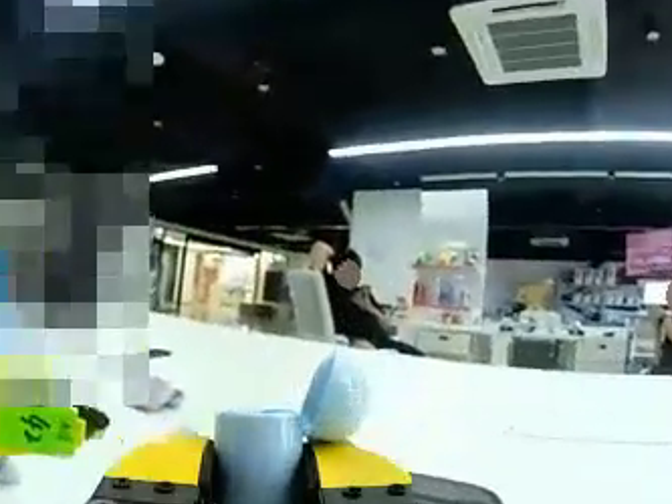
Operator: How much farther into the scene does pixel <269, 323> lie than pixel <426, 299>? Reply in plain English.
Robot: Approximately 1.53 metres.
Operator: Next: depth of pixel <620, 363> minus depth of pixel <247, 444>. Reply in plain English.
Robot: 2.42 metres behind.
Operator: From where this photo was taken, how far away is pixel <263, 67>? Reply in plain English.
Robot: Somewhere near 3.10 metres.
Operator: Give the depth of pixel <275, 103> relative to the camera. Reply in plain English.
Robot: It's roughly 3.66 metres from the lens.
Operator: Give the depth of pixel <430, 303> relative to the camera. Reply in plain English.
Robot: I'd say 4.09 metres.
